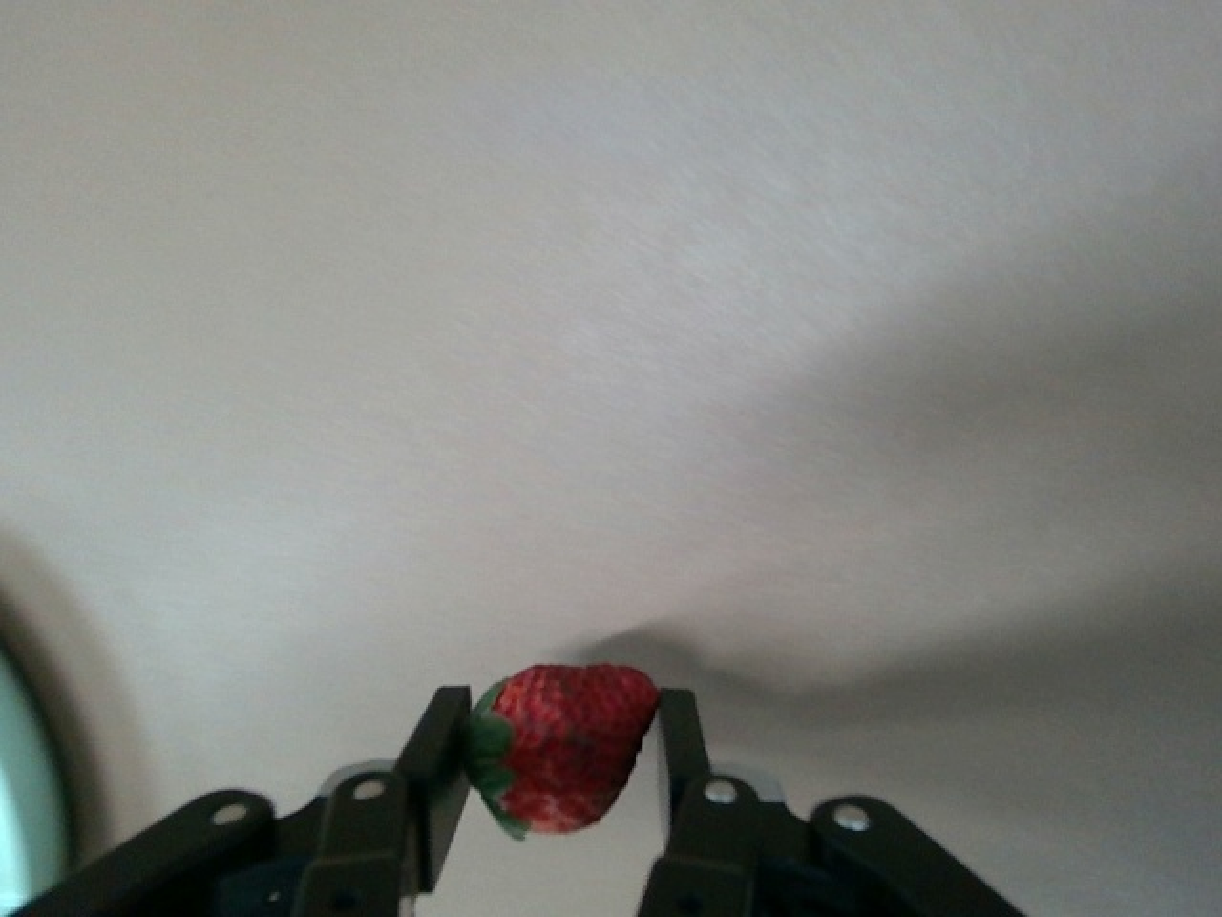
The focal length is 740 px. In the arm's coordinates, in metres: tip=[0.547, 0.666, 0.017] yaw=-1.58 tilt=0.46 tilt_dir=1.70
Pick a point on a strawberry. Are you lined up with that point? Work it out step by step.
Strawberry: pixel (554, 730)
Where the gripper would land: (567, 730)
Gap right in the image ≈ 0.011 m
Gap up in the image ≈ 0.014 m
Image right, in the arm's axes = (cos(yaw), sin(yaw)) = (cos(-1.58), sin(-1.58)) = (-0.009, -1.000)
Image up, in the arm's axes = (-sin(yaw), cos(yaw)) = (1.000, -0.009)
Move = gap right × image right + gap up × image up = 0.011 × (-0.009, -1.000) + 0.014 × (1.000, -0.009) = (0.014, -0.011) m
New position = tip + move = (0.547, 0.666) + (0.014, -0.011) = (0.561, 0.655) m
Distance to move = √(0.014² + (-0.011)²) = 0.018 m
Lined up (within 0.02 m)? 0.018 < 0.02, so yes
